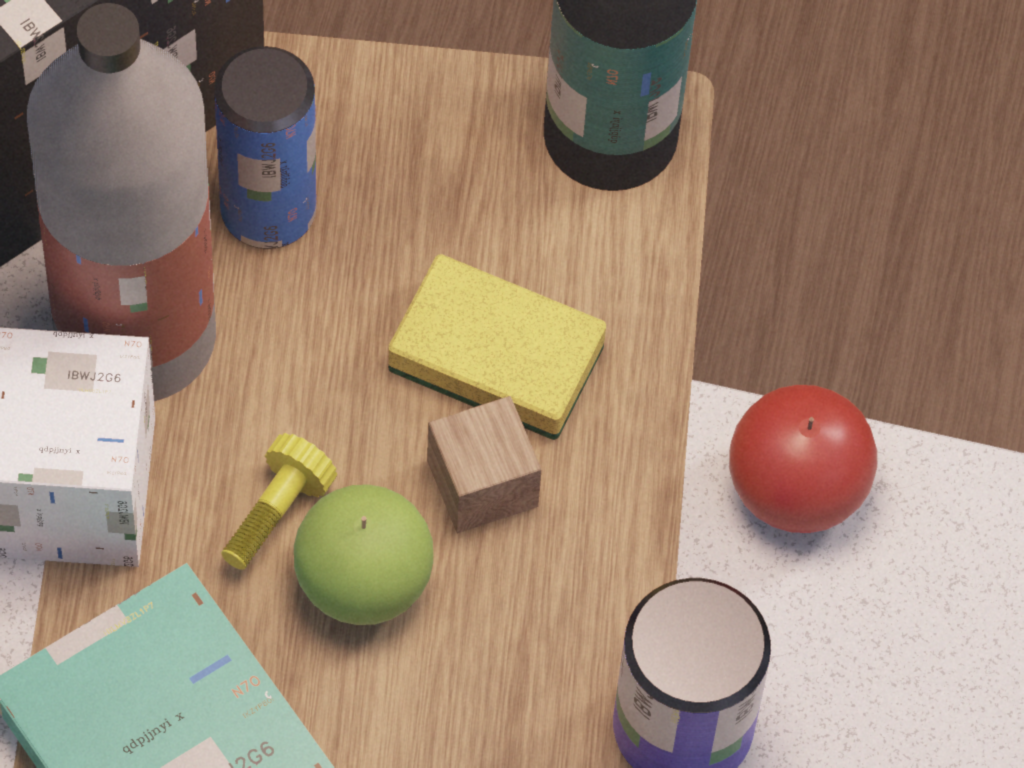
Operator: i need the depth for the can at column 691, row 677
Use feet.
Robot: 7.1 ft
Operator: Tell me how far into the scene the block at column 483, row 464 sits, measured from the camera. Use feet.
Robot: 7.5 ft
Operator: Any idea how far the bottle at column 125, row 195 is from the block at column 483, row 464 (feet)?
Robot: 0.9 ft
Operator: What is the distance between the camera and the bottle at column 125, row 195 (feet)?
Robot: 7.1 ft
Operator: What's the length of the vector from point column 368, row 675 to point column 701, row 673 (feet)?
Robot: 0.7 ft
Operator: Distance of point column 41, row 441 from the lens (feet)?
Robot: 7.3 ft
